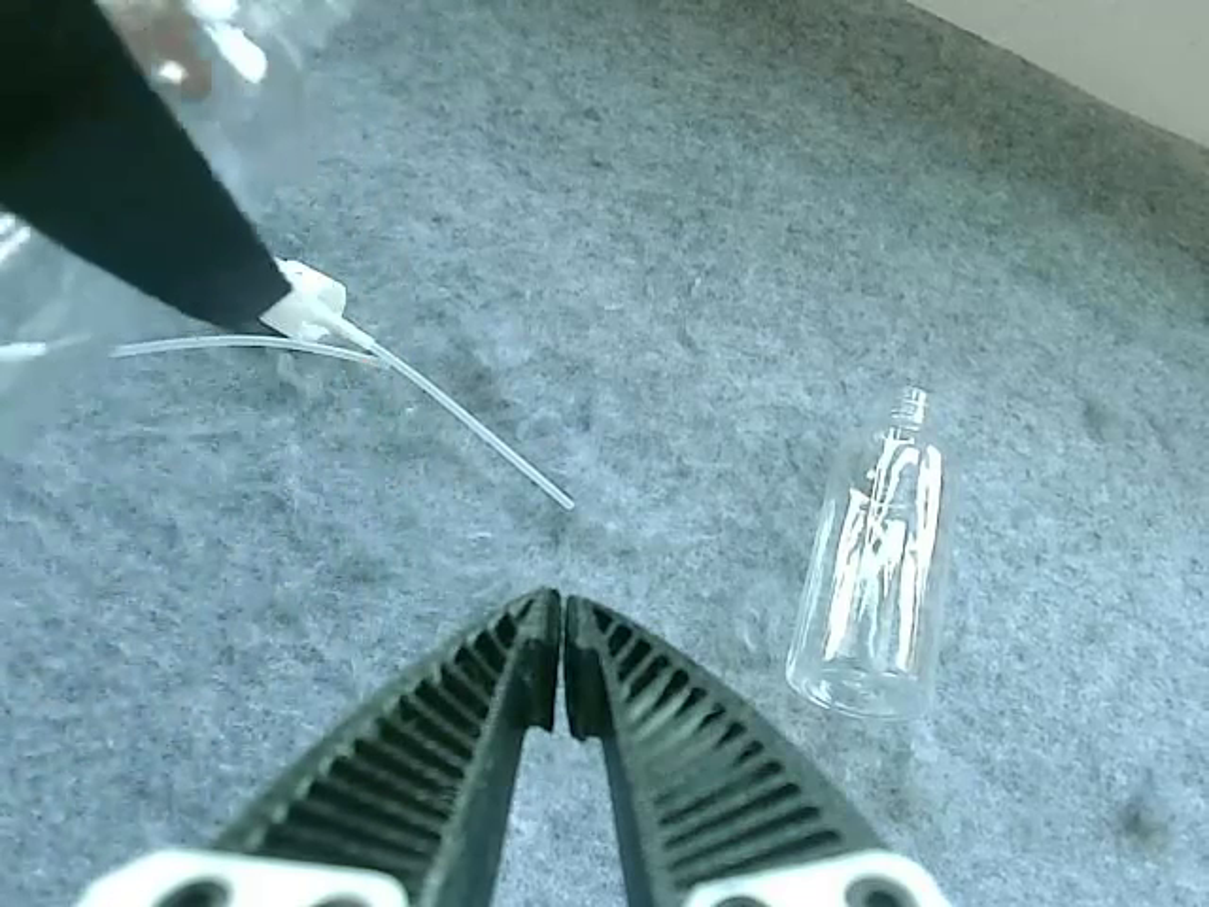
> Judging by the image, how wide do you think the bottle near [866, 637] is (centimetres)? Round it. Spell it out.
Five centimetres.
